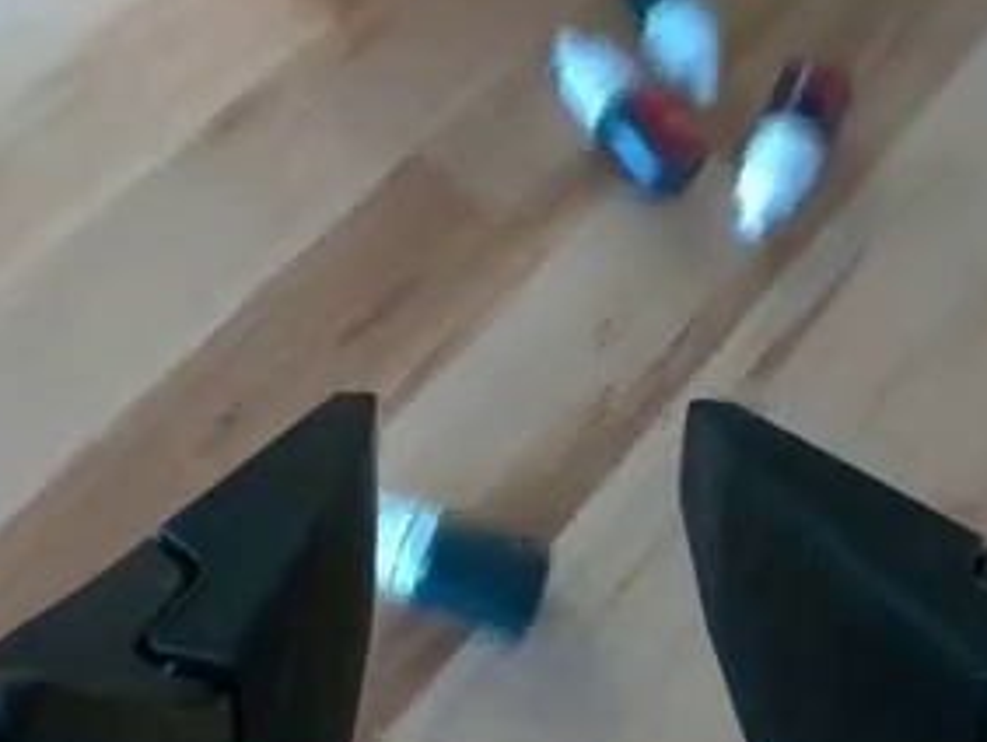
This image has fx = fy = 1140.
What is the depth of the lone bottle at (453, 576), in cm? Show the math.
Real span ~ 2.0 cm
Endpoints: (442, 615), (471, 518)
Apparent span = sqrt((471 - 442)**2 + (615 - 518)**2) = 101 px
Depth = focal length * real span / apparent span = 1140 * 2.0 / 101 = 22.6 cm
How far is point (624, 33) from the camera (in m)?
0.310
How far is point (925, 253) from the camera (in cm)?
27.9
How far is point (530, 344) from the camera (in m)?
0.265
